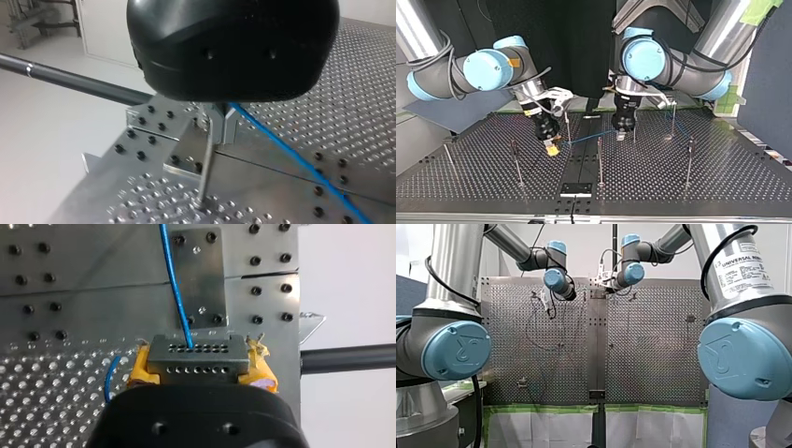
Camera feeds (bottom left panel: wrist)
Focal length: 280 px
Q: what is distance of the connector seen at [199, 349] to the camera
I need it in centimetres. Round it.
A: around 13 cm
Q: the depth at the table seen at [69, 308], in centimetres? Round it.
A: around 30 cm
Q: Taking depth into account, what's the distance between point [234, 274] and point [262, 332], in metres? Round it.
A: around 0.07 m
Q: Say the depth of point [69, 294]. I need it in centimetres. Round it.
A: around 30 cm
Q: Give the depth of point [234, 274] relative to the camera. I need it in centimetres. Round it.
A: around 29 cm
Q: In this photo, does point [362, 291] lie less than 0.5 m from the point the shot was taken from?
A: yes
